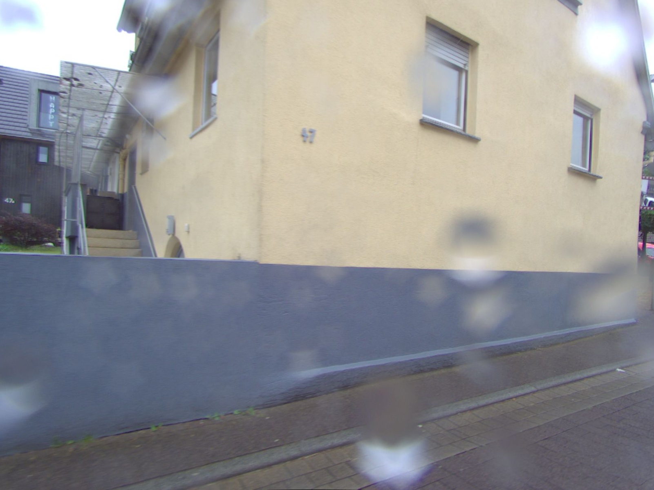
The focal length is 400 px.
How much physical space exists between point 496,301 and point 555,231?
187 centimetres

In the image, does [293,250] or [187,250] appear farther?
[187,250]

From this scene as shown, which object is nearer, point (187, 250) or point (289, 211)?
point (289, 211)

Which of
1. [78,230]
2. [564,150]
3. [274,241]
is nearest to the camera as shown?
[274,241]

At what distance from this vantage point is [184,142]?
5566 millimetres

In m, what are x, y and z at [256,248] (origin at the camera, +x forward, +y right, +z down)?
(3.58, -0.64, 0.03)

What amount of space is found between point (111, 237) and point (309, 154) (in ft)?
21.0

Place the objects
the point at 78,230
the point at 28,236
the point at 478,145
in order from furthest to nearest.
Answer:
the point at 28,236
the point at 78,230
the point at 478,145

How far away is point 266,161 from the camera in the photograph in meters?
3.63

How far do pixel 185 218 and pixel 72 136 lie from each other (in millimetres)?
5825

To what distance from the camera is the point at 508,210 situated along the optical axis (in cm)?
580

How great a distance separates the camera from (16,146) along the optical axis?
22.1 metres

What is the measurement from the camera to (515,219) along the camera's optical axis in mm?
5915

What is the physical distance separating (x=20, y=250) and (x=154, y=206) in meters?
15.9

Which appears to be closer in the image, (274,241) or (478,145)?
(274,241)

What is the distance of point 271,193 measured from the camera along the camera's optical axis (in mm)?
3649

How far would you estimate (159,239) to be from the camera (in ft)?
23.2

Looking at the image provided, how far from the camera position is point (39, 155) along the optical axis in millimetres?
22740

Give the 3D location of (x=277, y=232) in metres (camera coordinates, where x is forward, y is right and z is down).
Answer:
(3.71, -0.46, -0.12)

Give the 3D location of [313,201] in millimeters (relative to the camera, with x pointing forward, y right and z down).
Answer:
(3868, -137, -407)

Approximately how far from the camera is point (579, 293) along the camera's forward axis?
7225mm

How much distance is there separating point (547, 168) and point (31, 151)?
26.1m

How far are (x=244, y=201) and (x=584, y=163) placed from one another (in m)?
6.57
